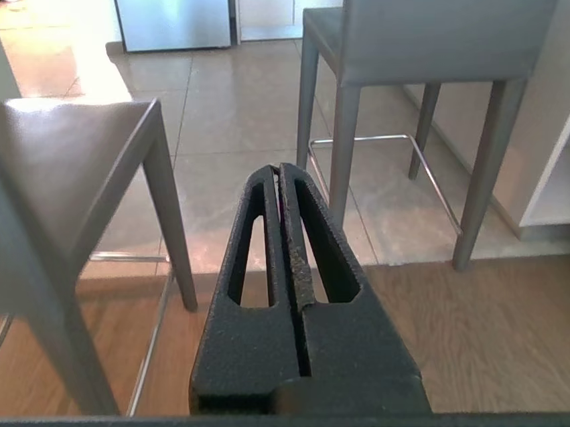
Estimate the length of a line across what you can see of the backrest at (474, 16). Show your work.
True size ≈ 36.8 cm
Edges: (343, 16), (551, 16)
Size in pixels = 551 - 343 = 208 px
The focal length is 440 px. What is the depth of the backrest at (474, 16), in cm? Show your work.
Depth = focal length × true size / size in pixels = 440 × 36.8 / 208 = 77.8 cm
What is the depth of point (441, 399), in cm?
89.2
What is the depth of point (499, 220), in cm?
129.2
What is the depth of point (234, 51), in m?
2.487
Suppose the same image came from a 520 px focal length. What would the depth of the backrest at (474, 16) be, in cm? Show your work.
Depth = focal length × true size / size in pixels = 520 × 36.8 / 208 = 92.0 cm
